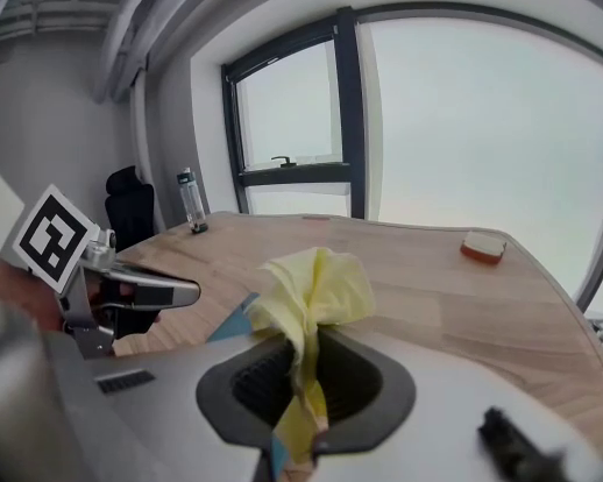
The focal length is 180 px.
From the lens, the cloth at pixel (x=314, y=286) is about 108 mm away.
The straight-line distance between the point at (x=274, y=126) and the cloth at pixel (x=314, y=286) is 1233 mm.
The segment joining the point at (x=239, y=226) and the point at (x=226, y=238) has a length of 115 mm.
